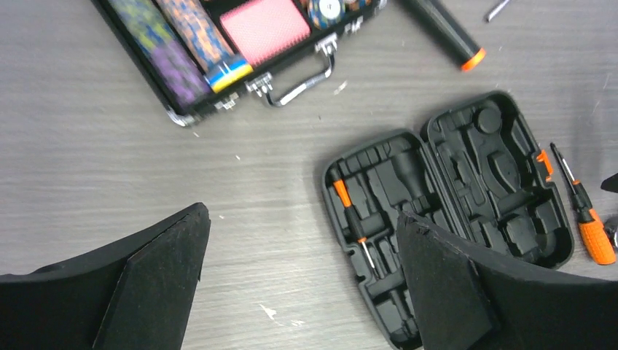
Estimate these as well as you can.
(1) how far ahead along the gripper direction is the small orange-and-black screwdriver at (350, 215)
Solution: Around 12.2 cm.
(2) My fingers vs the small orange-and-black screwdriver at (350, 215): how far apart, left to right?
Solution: Right: 5.2 cm.
